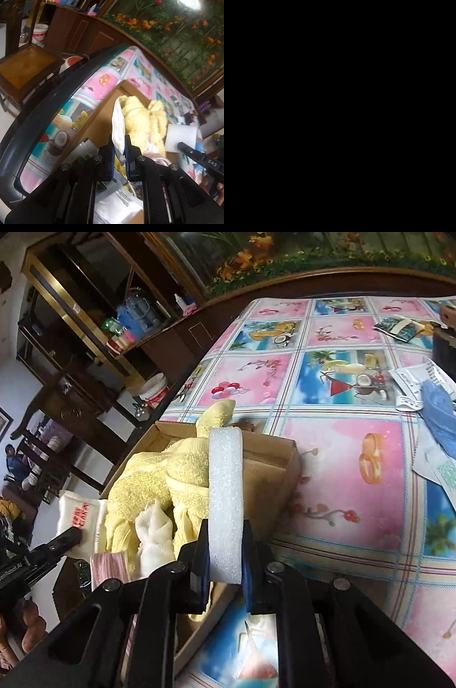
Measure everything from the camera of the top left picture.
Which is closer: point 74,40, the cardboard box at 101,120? The cardboard box at 101,120.
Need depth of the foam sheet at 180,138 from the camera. 194 mm.
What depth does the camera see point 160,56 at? 1180 mm.
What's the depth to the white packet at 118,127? 107 mm.
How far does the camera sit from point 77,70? 240 mm.
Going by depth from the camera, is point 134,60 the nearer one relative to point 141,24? Yes.
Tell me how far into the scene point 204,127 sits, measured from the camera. 1338 mm.
